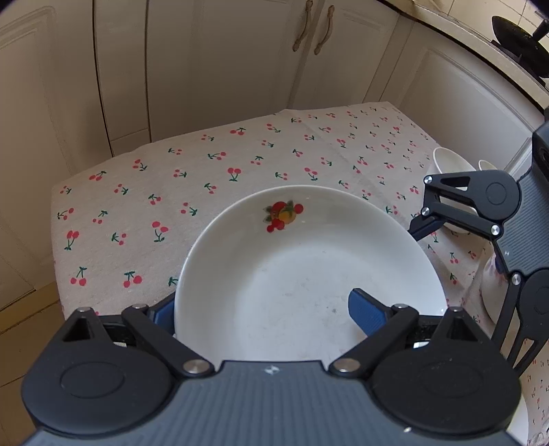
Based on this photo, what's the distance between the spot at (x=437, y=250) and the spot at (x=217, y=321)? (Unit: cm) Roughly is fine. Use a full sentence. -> The straight-line distance between the spot at (x=437, y=250) and the spot at (x=217, y=321) is 22 cm.
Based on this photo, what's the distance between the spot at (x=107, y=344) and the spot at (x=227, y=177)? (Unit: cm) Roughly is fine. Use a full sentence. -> The straight-line distance between the spot at (x=107, y=344) and the spot at (x=227, y=177) is 18 cm.
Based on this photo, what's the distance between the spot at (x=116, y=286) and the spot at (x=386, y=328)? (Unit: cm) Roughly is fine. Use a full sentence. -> The straight-line distance between the spot at (x=116, y=286) and the spot at (x=386, y=328) is 16 cm.
